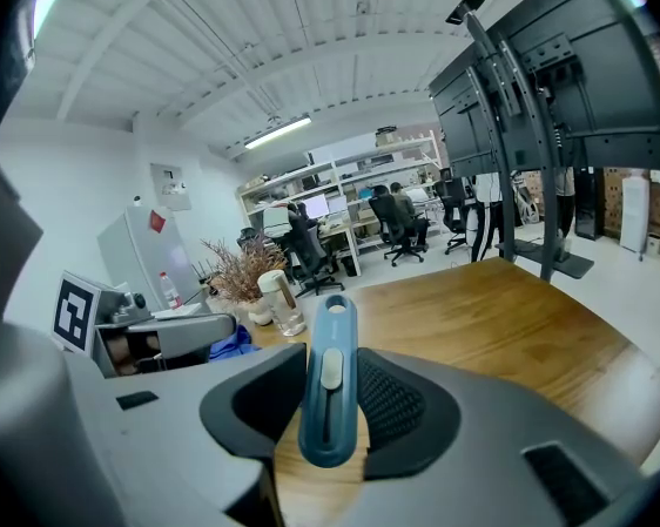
Determine the distance from point (228, 134) to point (258, 305). [metres] Number only.
3.23

the camera and point (330, 228) less than 1 m apart? (Y/N)
N

Point (470, 224) and point (258, 305): which is further from the camera?
point (470, 224)

Given 3 m, is point (446, 214) nearer the camera than that? (Y/N)
Y

i need the depth for point (237, 169)
[metres] Number only.
3.15

Report the depth value at point (423, 207). [metres] Number only.
2.59

